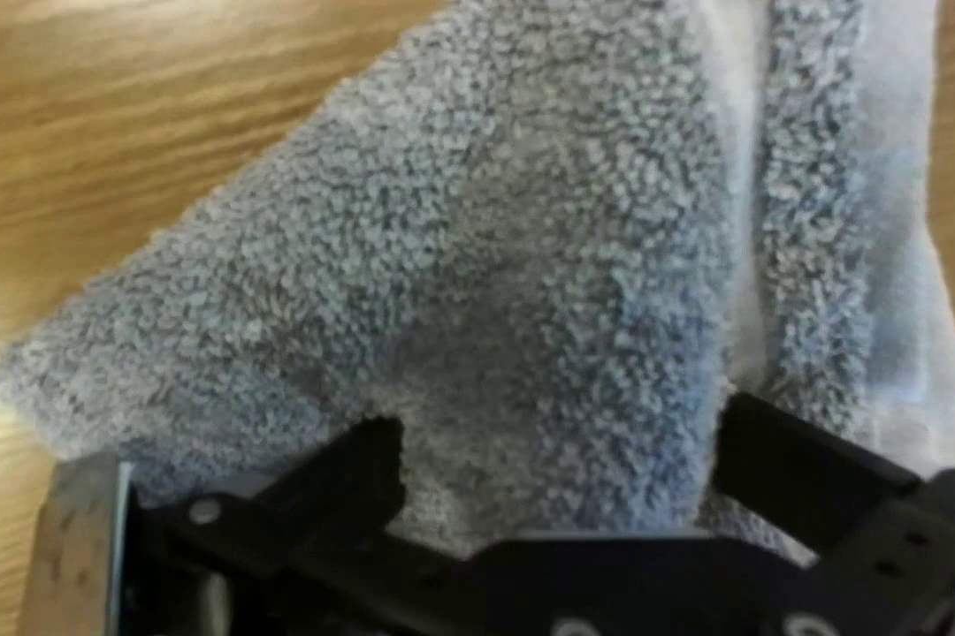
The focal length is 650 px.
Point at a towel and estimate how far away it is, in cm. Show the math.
Position in the image: (359, 229)
Edges: (94, 278), (943, 278)
Size in the image = 943 - 94 = 849 px
Real size ≈ 17.0 cm
Depth = focal length × real size / size in the image = 650 × 17.0 / 849 = 13.0 cm
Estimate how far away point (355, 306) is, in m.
0.124
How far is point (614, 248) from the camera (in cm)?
11.7
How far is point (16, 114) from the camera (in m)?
0.117
